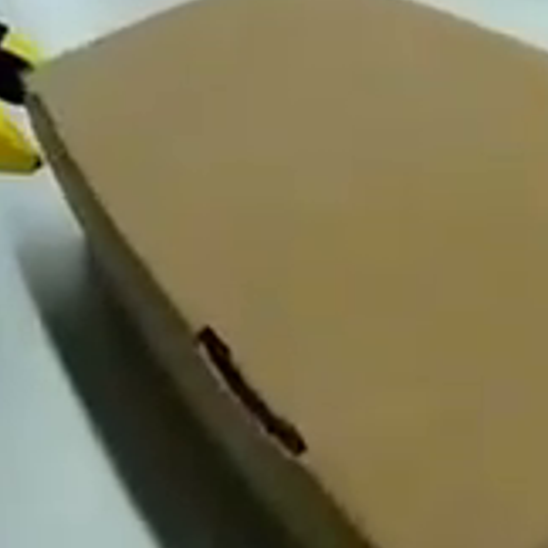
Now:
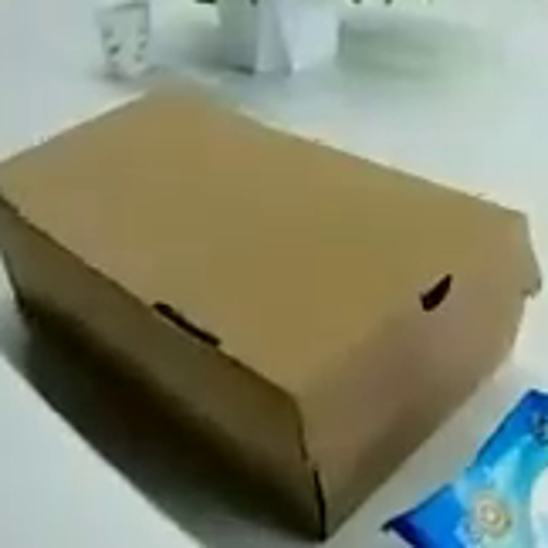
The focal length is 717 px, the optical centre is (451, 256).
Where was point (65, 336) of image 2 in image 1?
hidden
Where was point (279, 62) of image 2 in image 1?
out of view
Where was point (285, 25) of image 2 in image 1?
out of view
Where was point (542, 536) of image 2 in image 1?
out of view
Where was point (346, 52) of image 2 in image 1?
out of view
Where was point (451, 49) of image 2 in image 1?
out of view
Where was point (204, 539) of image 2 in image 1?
hidden
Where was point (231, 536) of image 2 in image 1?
out of view
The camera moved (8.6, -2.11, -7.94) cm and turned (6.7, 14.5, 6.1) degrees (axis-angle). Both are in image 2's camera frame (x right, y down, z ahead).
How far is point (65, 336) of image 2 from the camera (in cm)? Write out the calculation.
In image 1: hidden, so can't triangulate
Depth by eye ≈ 36.4 cm
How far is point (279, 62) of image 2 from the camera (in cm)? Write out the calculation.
In image 1: out of view, so can't triangulate
Depth by eye ≈ 76.6 cm
